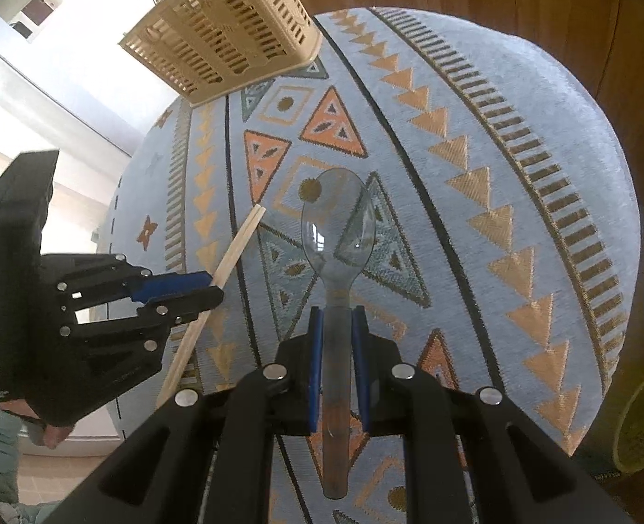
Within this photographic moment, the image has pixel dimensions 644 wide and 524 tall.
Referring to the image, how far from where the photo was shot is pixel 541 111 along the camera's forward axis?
0.132 metres

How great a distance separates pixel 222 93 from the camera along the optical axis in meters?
0.282

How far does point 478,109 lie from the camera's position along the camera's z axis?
15.3 centimetres

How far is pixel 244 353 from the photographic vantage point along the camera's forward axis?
182mm

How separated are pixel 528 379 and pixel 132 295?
23.3 centimetres

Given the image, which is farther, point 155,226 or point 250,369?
point 155,226

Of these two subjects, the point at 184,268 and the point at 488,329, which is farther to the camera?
the point at 184,268

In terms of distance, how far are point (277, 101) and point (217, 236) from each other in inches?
5.37

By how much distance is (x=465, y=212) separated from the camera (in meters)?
0.145

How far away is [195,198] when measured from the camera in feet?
0.813

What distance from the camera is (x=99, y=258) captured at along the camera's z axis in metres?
0.147

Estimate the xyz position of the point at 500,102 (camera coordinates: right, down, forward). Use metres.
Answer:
(0.123, -0.110, 0.147)

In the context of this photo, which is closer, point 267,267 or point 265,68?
point 267,267

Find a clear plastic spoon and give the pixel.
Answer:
(336, 230)

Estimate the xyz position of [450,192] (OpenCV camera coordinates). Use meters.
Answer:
(0.075, -0.040, 0.151)

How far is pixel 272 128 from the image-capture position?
227 mm

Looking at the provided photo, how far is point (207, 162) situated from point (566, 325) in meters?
0.313

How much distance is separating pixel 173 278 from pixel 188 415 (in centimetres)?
12.6
